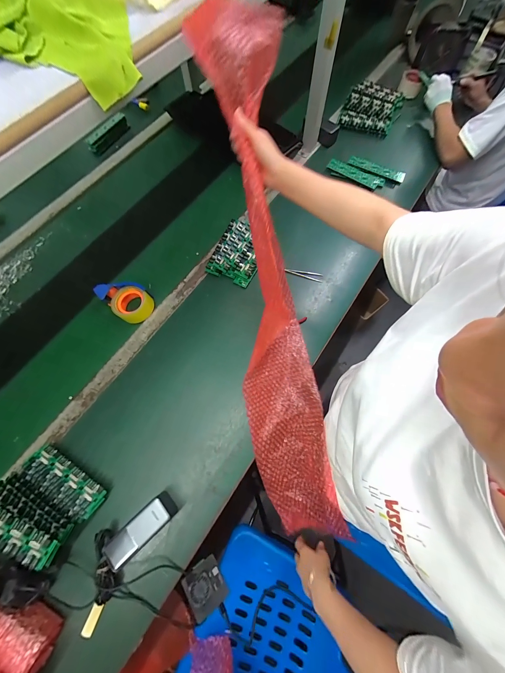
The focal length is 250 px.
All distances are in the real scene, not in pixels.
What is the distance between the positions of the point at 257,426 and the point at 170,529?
0.281m

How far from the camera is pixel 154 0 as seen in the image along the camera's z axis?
0.360m

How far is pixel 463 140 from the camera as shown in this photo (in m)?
0.735

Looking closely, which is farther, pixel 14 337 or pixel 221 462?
pixel 14 337

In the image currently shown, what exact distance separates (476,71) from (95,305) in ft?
5.022

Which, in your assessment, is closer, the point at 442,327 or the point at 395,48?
the point at 442,327

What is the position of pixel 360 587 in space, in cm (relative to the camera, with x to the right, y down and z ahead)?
(35.5, 81.6, 81.6)

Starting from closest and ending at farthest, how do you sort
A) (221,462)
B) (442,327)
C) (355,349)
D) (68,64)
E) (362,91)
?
(442,327)
(68,64)
(221,462)
(362,91)
(355,349)

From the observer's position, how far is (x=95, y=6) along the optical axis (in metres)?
0.355

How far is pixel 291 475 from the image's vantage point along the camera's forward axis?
0.608 metres

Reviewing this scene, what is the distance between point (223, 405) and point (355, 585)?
0.747 metres

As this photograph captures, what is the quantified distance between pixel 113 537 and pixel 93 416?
258 millimetres

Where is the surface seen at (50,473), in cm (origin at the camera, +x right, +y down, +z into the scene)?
(-42.9, 29.0, 54.9)

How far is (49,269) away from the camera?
0.786m

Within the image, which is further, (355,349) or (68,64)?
(355,349)

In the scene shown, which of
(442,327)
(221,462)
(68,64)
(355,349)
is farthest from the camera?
(355,349)

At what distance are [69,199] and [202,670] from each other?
4.546 ft

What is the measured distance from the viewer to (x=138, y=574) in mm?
504

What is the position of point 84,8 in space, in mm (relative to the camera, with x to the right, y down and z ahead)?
(-238, -466, 346)

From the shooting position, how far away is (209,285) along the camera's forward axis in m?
0.734

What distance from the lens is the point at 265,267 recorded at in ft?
1.783

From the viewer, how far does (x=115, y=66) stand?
1.073 feet

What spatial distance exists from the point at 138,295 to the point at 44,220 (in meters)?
0.487
